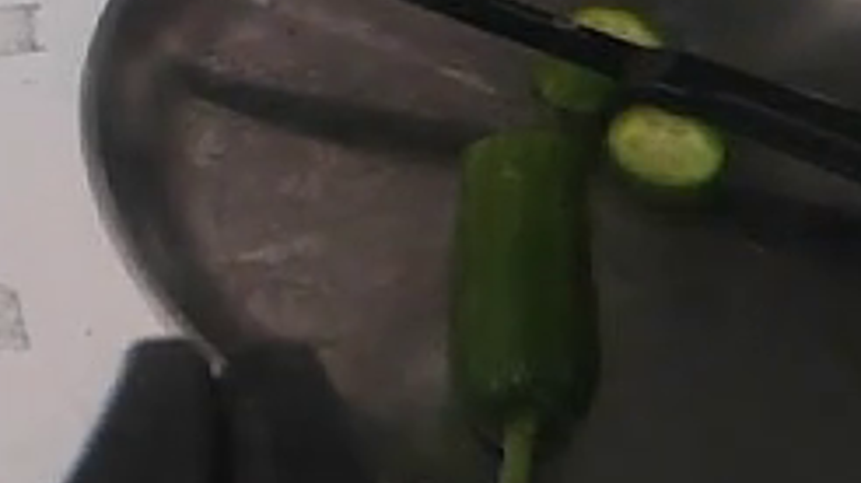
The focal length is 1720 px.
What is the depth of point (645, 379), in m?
0.343
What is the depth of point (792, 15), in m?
0.454
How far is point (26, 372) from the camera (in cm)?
33.0
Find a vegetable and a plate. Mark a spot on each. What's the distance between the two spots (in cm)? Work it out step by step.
Vegetable: pixel (526, 320), depth ~ 32.8 cm
Plate: pixel (859, 418), depth ~ 33.9 cm
Difference in the image plane ~ 7.0 cm
Depth difference = 33.9 - 32.8 = 1.1 cm
Distance = sqrt(difference in the image plane**2 + depth difference**2) = sqrt(7.0**2 + 1.1**2) = 7.1 cm
